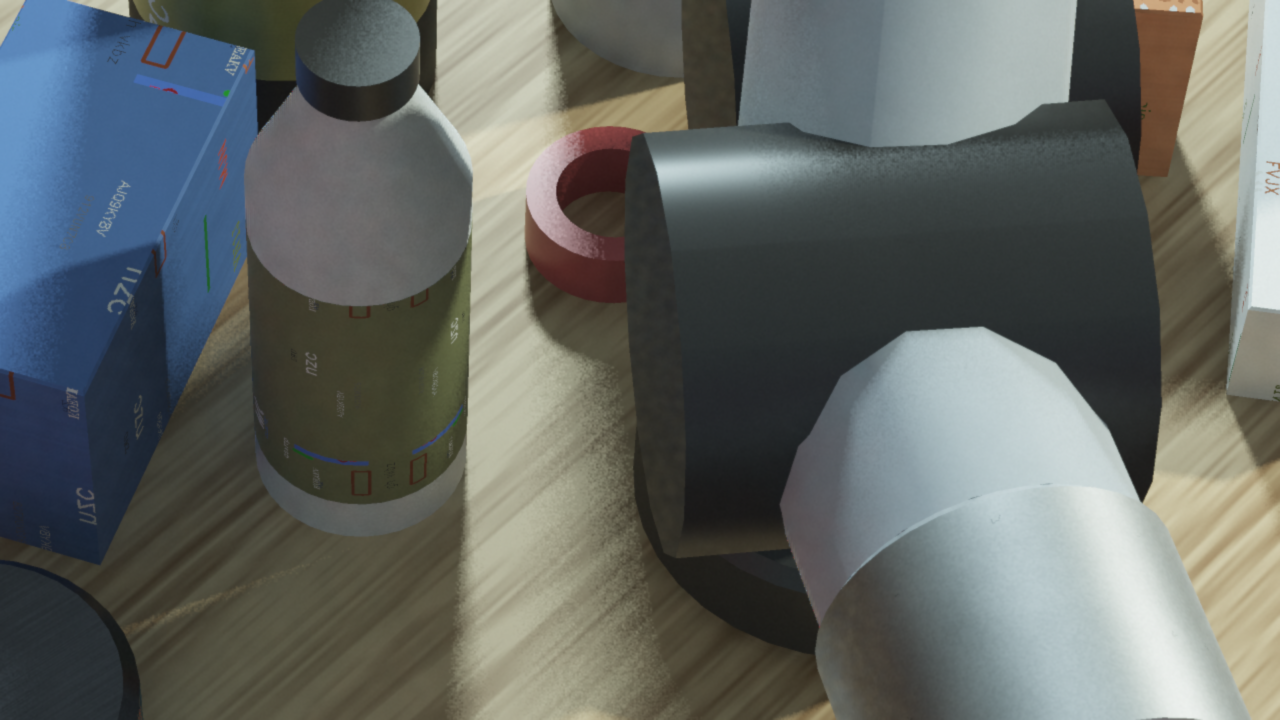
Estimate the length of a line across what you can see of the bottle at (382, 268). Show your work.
Real span ≈ 5.6 cm
Edges: (247, 268), (470, 268)
Apparent span = 470 − 247 = 223 px
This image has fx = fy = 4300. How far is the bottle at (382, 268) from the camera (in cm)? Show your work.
Distance from the camera = focal length × real span ÷ apparent span = 4300 × 5.6 ÷ 223 = 108.0 cm
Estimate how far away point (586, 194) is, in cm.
122.3
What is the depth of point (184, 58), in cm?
114.6
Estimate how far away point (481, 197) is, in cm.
122.1
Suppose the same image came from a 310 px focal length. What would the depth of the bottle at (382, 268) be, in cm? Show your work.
Distance from the camera = focal length × real span ÷ apparent span = 310 × 5.6 ÷ 223 = 7.8 cm
